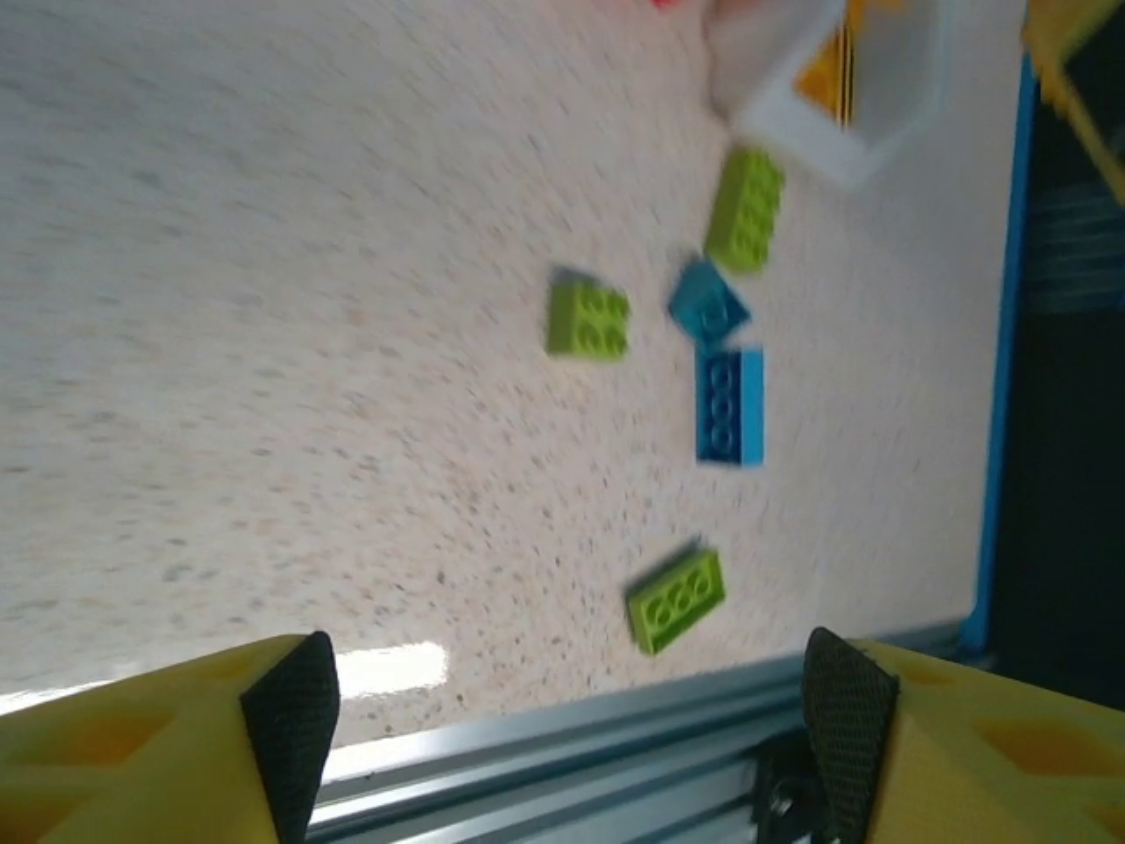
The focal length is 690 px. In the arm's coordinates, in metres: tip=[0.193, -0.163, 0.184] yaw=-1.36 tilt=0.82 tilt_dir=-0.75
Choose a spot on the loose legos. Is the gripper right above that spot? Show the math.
Loose legos: pixel (730, 405)
Where the gripper would land: (223, 506)
Offset right in the picture ≈ 0.243 m
Offset up in the picture ≈ 0.032 m
Picture right, in the arm's axes = (cos(yaw), sin(yaw)) = (cos(-1.36), sin(-1.36)) = (0.209, -0.978)
Picture up, in the arm's axes = (-sin(yaw), cos(yaw)) = (0.978, 0.209)
Move = offset right × picture right + offset up × picture up = 0.243 × (0.209, -0.978) + 0.032 × (0.978, 0.209) = (0.082, -0.231) m
Goal = tip + move = (0.193, -0.163) + (0.082, -0.231) = (0.275, -0.394) m
Length of the move = √(0.082² + (-0.231)²) = 0.245 m
Lined up (within 0.02 m)? 0.245 ≥ 0.02, so no
